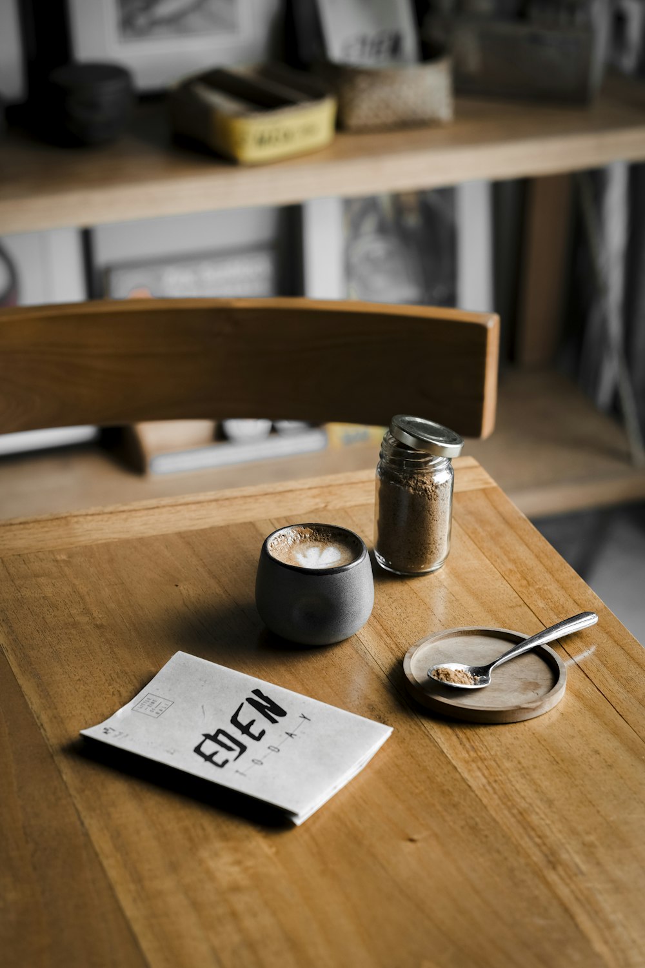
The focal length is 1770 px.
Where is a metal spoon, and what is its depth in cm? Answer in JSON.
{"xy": [513, 652], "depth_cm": 122.3}
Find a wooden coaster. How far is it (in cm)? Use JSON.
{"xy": [506, 685], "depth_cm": 120.9}
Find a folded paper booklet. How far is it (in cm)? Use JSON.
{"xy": [244, 734], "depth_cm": 115.8}
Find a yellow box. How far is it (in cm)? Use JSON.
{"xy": [255, 112], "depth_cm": 223.7}
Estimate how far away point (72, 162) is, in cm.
217.4
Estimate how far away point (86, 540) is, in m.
1.371
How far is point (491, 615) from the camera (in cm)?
128.3
